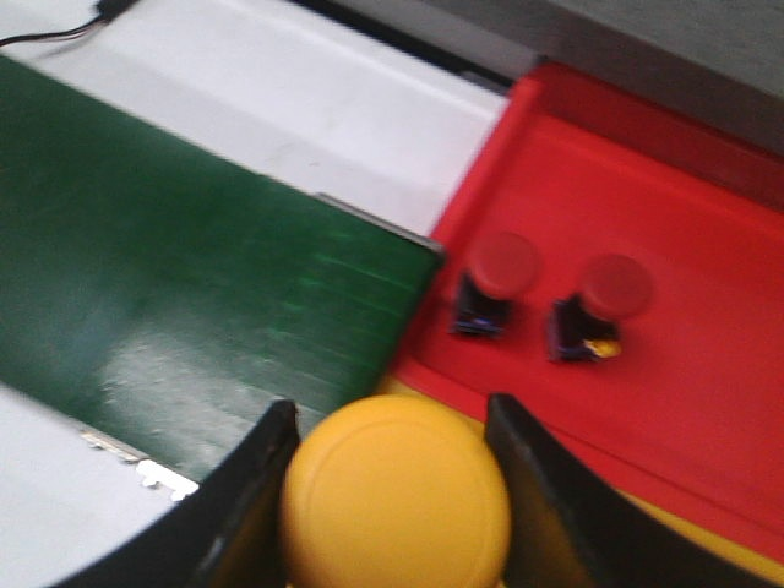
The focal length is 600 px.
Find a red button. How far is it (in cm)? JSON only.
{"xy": [502, 257], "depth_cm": 31.1}
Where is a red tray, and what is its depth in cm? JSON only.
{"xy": [586, 170], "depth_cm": 43.0}
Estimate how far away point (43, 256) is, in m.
0.302
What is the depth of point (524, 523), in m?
0.092
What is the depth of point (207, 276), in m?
0.305
